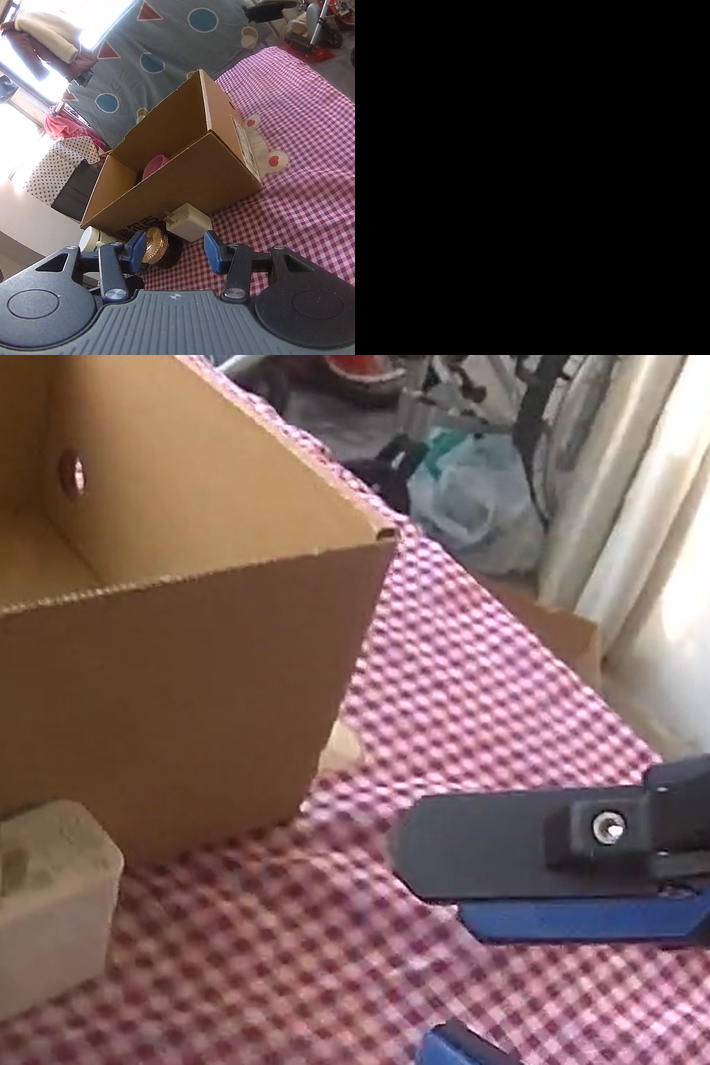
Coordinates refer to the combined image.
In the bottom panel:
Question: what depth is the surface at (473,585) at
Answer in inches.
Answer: Depth: 18.6 in.

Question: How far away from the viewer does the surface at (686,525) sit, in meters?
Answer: Somewhere near 1.191 m.

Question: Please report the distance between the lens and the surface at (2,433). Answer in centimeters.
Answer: Approximately 38.3 cm.

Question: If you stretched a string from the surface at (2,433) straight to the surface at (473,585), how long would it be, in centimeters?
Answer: I get 22.6 cm.

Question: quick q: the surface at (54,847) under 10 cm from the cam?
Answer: No

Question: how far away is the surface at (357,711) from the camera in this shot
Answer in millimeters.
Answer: Depth: 375 mm.

